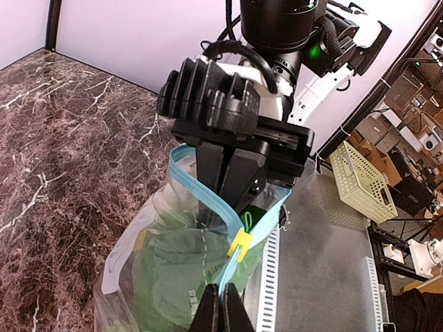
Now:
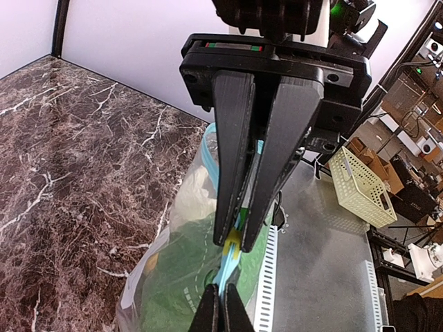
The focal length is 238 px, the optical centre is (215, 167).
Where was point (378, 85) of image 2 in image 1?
[381, 79]
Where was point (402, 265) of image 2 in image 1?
[402, 261]
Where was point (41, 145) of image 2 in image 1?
[35, 144]
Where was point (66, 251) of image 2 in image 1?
[64, 256]
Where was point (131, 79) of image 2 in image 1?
[127, 72]
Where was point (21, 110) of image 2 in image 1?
[13, 107]
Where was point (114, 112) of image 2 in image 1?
[110, 107]
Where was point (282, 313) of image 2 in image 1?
[285, 313]
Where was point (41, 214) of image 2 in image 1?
[37, 218]
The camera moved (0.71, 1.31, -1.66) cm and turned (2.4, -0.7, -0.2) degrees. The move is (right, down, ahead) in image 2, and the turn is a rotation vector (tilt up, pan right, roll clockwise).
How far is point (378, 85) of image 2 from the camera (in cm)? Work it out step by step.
Same point in image 1: (381, 79)
Lens distortion: too large to triangulate
Depth ≈ 55.2 cm
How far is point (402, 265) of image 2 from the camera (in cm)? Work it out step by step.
Same point in image 1: (402, 261)
Lens distortion: too large to triangulate
Depth ≈ 61.1 cm
